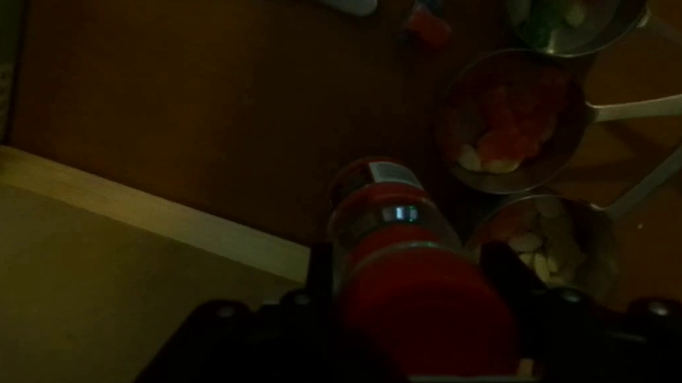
<question>Say the depth of the red-capped bottle @ column 403, row 253.</question>
<answer>5.3 in</answer>
<question>Tell me how far it is between the red-capped bottle @ column 403, row 253 and the point at column 218, row 30.</question>
<answer>7.4 in</answer>
<question>How far back from the lens is the point at column 423, row 133?</question>
<answer>10.9 in</answer>
<question>At what distance from the camera does the point at column 218, row 30 appear?</question>
<answer>10.5 in</answer>
<question>Report the depth value at the point at column 491, row 122.</question>
<answer>10.5 in</answer>
